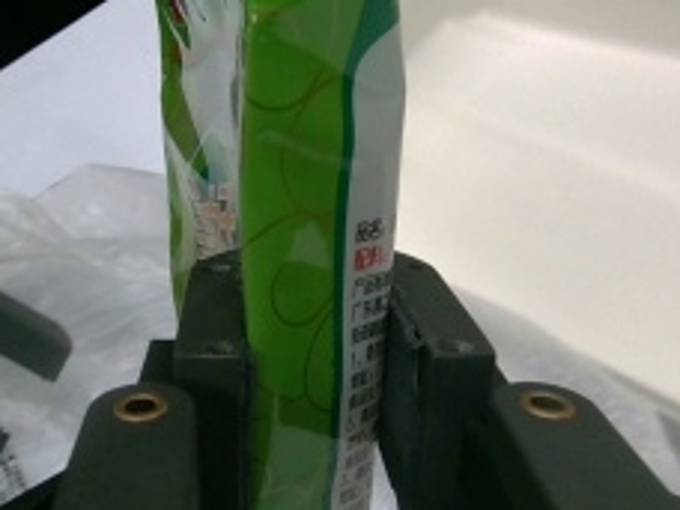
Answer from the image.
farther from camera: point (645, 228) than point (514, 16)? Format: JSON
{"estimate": false}
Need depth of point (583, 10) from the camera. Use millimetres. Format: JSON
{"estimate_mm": 366}
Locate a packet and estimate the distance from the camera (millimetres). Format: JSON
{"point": [296, 153], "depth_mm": 72}
